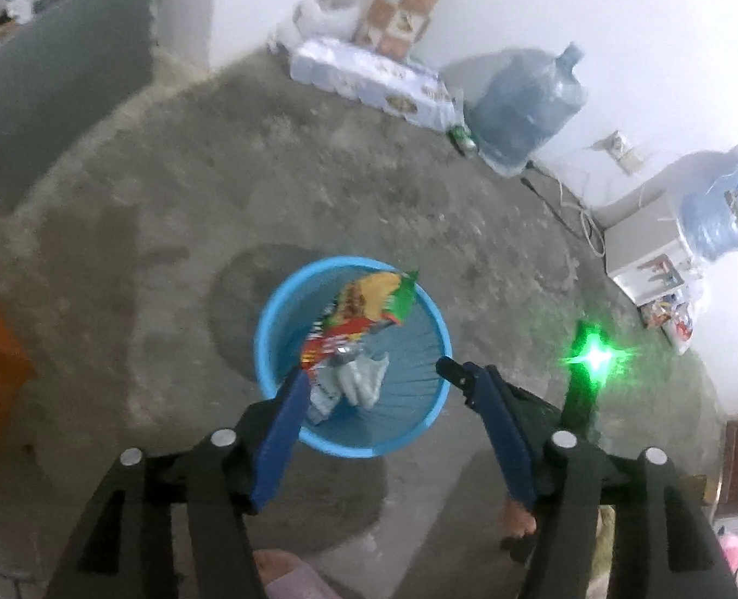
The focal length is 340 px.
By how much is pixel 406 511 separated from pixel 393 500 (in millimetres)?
38

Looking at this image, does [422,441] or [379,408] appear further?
[422,441]

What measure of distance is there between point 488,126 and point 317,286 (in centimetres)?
83.1

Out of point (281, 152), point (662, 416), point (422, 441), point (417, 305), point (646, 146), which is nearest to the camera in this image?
point (417, 305)

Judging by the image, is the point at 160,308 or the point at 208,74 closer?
the point at 160,308

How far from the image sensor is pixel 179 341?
515 millimetres

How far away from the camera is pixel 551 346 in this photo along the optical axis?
31.92 inches

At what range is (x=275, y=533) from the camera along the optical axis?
1.506 feet

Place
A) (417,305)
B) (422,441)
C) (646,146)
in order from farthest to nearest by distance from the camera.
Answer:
(646,146)
(422,441)
(417,305)

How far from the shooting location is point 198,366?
1.688ft

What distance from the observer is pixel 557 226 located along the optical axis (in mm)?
1011

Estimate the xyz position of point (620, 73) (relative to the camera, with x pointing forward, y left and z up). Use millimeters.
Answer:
(662, -806, 740)

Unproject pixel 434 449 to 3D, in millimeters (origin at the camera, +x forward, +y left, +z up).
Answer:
(607, -126, -299)

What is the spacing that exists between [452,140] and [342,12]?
0.571m

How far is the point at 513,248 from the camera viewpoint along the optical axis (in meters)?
0.878

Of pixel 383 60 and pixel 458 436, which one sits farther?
pixel 383 60

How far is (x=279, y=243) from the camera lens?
640mm

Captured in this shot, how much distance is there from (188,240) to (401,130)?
657 millimetres

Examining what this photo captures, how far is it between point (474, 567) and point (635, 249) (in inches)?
46.14

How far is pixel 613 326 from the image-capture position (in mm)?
967

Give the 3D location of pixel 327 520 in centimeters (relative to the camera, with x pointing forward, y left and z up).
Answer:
(49.7, 7.8, -39.2)

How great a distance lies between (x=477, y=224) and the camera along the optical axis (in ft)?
2.800

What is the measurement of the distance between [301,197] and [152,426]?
54.4 centimetres
